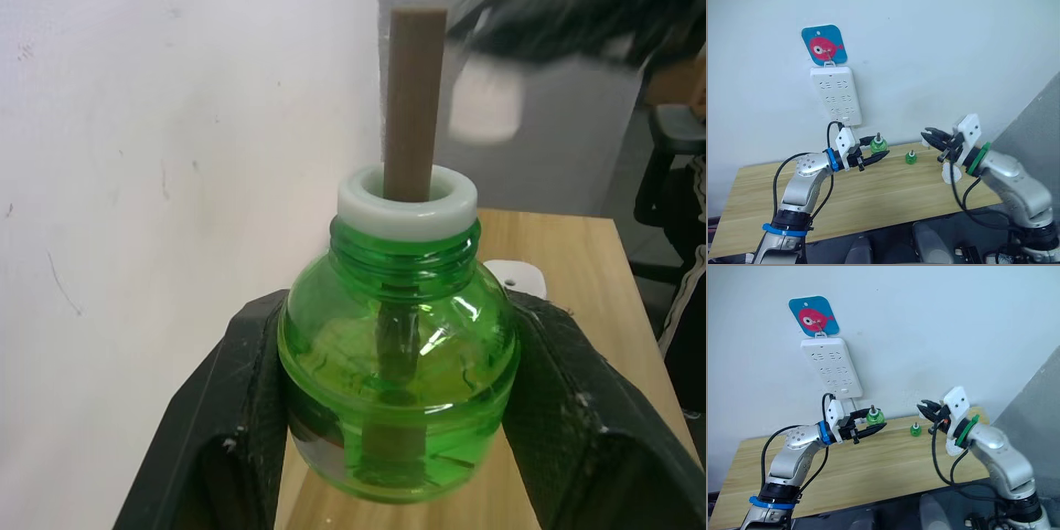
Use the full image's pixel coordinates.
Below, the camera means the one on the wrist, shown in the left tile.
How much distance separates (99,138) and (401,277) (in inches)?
7.05

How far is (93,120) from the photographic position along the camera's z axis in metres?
0.184

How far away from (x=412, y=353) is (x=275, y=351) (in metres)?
0.023

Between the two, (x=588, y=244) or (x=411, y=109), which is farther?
(x=588, y=244)

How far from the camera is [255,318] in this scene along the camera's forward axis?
7.6 cm

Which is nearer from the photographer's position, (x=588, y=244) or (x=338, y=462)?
(x=338, y=462)

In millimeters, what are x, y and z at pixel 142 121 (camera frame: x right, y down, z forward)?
(-102, -70, 209)

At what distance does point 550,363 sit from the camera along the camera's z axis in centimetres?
6.6

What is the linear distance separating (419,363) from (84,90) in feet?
0.614

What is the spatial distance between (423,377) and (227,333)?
32mm

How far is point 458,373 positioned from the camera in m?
0.068

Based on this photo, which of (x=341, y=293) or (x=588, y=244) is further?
(x=588, y=244)

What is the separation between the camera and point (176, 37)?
0.225 m

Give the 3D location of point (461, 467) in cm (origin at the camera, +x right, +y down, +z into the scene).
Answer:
(1.9, 3.5, 7.4)

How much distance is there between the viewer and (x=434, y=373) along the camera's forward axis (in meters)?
0.067

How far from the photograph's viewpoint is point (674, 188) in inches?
34.84

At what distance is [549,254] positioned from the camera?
0.446 meters
